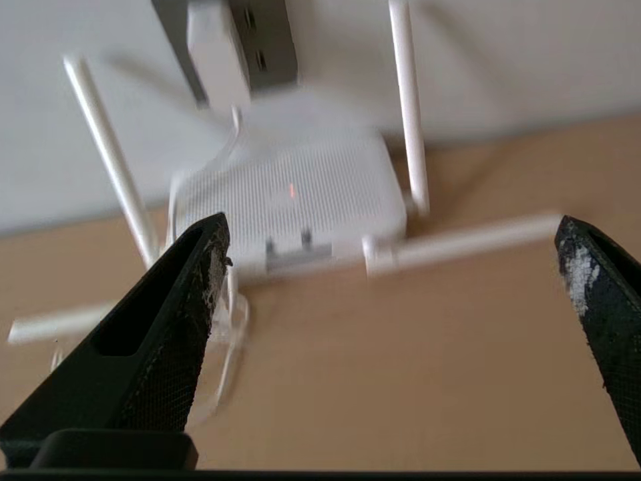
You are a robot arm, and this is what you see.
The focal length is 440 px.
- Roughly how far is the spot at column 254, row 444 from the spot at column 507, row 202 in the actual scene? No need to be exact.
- around 27 centimetres
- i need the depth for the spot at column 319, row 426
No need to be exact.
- around 29 centimetres
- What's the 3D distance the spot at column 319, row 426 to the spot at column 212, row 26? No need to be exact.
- around 28 centimetres
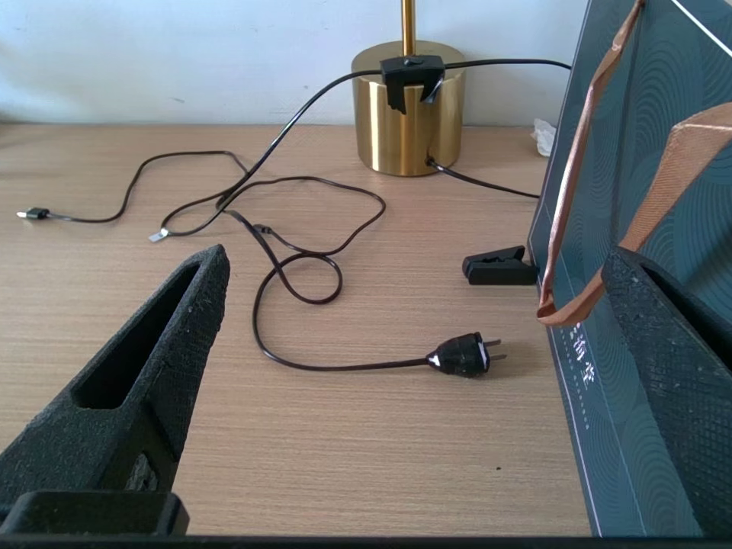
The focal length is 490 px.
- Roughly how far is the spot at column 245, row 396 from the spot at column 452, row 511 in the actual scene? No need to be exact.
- around 17 centimetres
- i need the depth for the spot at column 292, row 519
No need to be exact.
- around 30 centimetres
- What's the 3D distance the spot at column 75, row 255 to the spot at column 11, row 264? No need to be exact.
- around 6 centimetres
